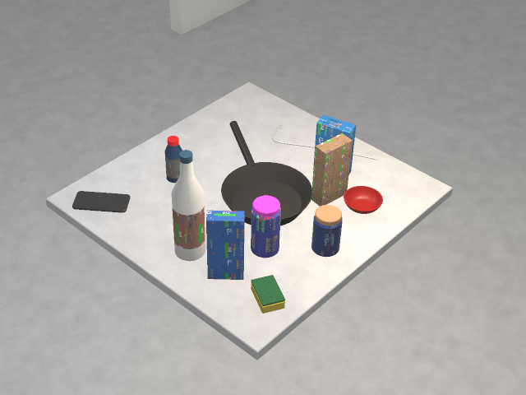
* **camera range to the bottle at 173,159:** 2.33 metres
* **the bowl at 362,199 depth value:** 2.34 metres
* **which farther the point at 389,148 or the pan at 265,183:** the point at 389,148
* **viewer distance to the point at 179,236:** 2.11 metres
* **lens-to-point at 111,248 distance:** 2.20 metres
